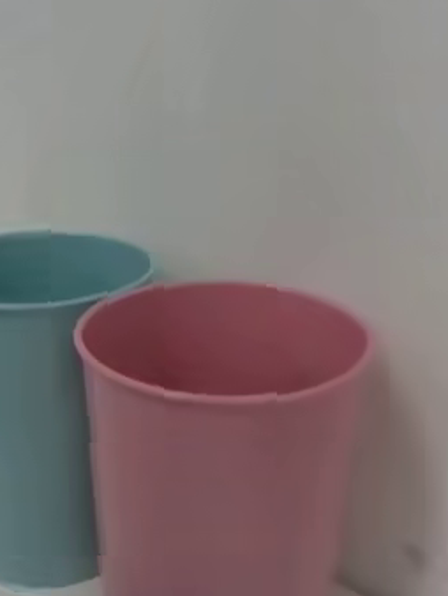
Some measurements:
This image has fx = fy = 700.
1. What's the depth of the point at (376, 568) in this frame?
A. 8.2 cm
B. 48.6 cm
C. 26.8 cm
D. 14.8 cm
B
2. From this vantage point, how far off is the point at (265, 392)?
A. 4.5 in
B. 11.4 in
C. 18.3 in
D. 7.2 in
C
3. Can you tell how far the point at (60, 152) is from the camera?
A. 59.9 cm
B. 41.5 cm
A
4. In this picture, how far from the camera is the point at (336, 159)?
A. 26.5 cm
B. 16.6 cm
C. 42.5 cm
C
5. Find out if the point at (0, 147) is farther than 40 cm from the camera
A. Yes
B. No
A
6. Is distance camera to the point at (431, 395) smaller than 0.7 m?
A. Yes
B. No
A
